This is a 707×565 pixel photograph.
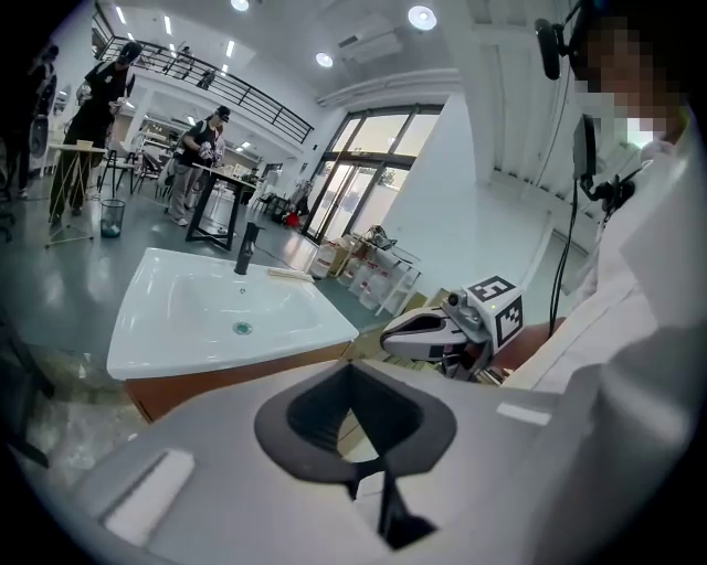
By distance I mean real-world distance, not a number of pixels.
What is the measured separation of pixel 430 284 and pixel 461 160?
223.1 cm

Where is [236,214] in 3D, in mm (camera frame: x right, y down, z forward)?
(-1211, -708, 1493)

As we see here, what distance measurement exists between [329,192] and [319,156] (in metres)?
1.885

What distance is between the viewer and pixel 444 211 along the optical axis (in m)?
2.354

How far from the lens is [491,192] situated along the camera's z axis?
1914 mm

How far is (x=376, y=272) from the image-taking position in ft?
7.762

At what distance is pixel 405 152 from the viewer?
3197mm

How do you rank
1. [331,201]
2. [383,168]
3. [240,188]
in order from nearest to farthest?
[240,188] < [383,168] < [331,201]

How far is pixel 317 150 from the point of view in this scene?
487.0 cm

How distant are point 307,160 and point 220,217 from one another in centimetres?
389.7

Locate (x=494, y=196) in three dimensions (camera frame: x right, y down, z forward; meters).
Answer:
(2.147, -1.273, 1.890)

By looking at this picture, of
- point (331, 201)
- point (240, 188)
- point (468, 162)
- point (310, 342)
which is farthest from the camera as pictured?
point (331, 201)

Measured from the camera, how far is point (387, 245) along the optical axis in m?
2.212

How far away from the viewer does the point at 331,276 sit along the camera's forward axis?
107.06 inches

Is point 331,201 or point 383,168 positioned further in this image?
point 331,201

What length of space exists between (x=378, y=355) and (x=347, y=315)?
1.837 feet

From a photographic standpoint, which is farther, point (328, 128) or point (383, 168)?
point (328, 128)

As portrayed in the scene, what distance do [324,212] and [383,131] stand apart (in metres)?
2.839

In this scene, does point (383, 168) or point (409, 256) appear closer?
point (409, 256)

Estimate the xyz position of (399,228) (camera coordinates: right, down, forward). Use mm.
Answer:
(843, -928, 2806)

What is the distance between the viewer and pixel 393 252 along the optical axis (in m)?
2.273

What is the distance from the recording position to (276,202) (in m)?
4.918

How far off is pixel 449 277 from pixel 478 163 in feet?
5.467
